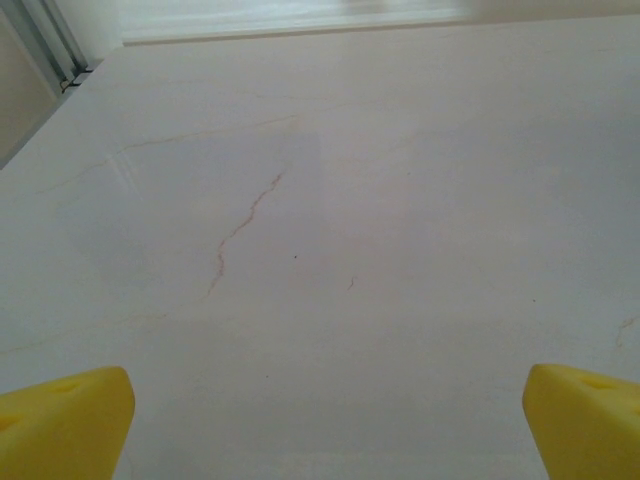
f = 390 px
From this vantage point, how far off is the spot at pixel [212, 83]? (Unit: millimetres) Maybe 342 mm.
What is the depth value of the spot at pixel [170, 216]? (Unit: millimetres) Depth: 233 mm.
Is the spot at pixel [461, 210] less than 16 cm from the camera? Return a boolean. false
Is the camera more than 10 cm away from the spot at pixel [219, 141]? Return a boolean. true
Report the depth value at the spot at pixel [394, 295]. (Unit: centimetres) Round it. It's roughly 18 cm from the lens.
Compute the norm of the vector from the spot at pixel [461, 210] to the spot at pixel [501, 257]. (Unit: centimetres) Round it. Estimated: 4 cm.
